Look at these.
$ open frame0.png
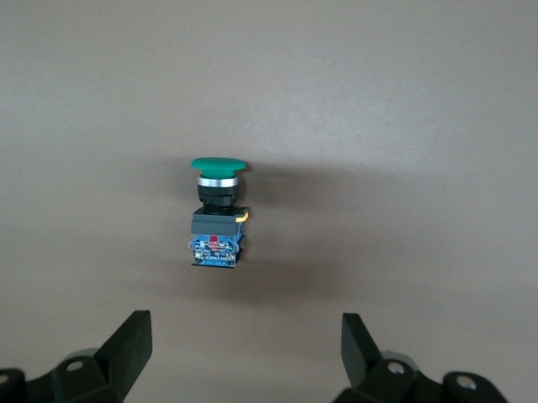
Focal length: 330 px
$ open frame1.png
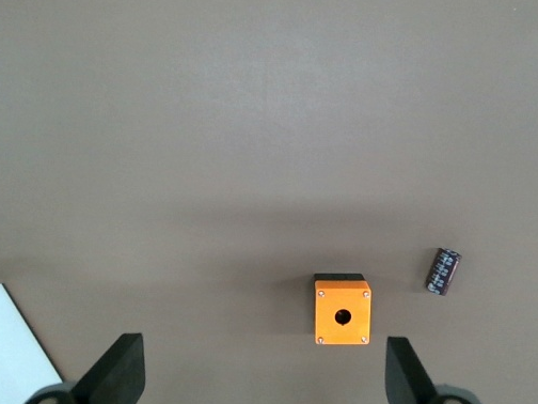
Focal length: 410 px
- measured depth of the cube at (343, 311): 55.6 cm
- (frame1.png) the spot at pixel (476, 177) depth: 56.2 cm
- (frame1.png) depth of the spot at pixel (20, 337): 60.9 cm
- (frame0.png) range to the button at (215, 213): 23.4 cm
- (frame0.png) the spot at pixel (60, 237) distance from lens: 27.8 cm
